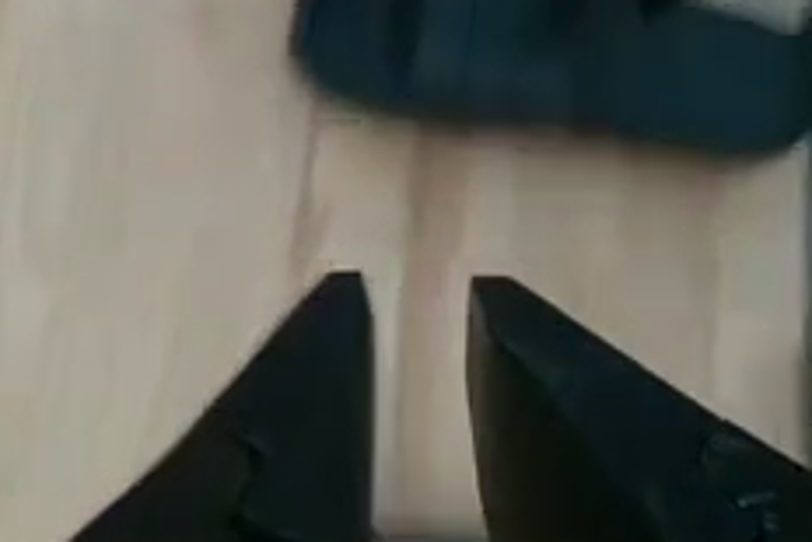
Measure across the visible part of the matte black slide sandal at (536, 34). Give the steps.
True span ~ 22.6 cm
Opposite edges: (298, 6), (805, 67)
Span in pixels = sqrt((805 - 298)**2 + (67 - 6)**2) = 511 px
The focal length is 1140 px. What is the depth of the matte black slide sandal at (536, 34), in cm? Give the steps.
Depth = focal length * true span / span in pixels = 1140 * 22.6 / 511 = 50.4 cm
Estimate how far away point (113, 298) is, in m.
0.454
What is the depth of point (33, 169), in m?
0.466
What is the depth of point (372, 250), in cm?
47.7
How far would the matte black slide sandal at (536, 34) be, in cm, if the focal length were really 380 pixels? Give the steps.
Depth = focal length * true span / span in pixels = 380 * 22.6 / 511 = 16.8 cm
